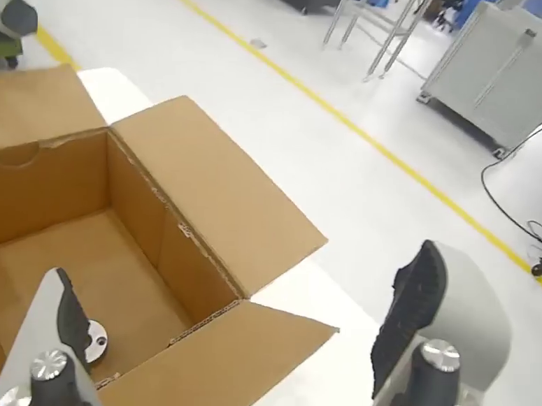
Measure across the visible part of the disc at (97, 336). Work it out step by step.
Physical span ≈ 4.7 cm
Endpoints: (95, 361), (99, 323)
Span in pixels = sqrt((99 - 95)^2 + (361 - 323)^2) = 38 px
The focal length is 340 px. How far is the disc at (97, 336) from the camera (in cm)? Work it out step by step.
Distance from the camera = focal length * physical span / span in pixels = 340 * 4.7 / 38 = 42.1 cm
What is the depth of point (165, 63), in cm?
209.6
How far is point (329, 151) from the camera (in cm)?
206.6
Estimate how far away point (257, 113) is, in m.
2.07
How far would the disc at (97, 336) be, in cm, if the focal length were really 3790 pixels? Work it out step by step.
Distance from the camera = focal length * physical span / span in pixels = 3790 * 4.7 / 38 = 468.8 cm
